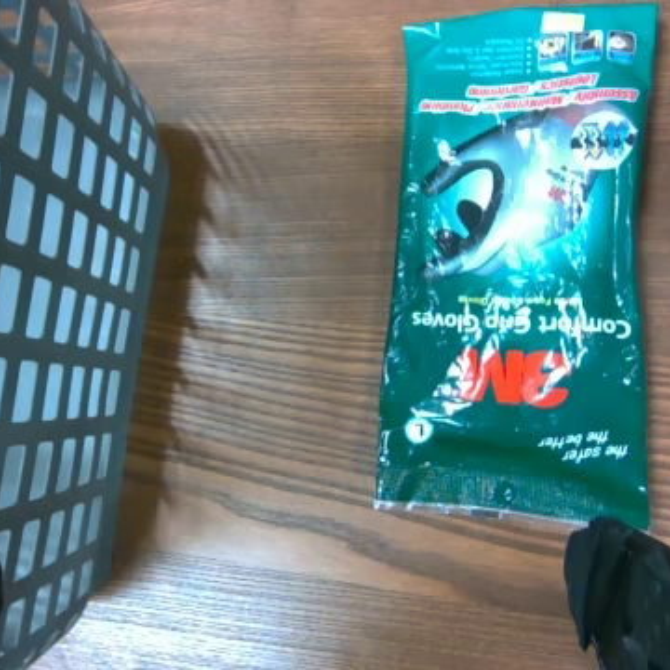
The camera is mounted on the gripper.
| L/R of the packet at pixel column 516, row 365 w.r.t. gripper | Right |
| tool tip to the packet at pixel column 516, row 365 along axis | 22.0 cm |
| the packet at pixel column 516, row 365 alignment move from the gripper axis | Right by 12.3 cm; down by 8.8 cm |
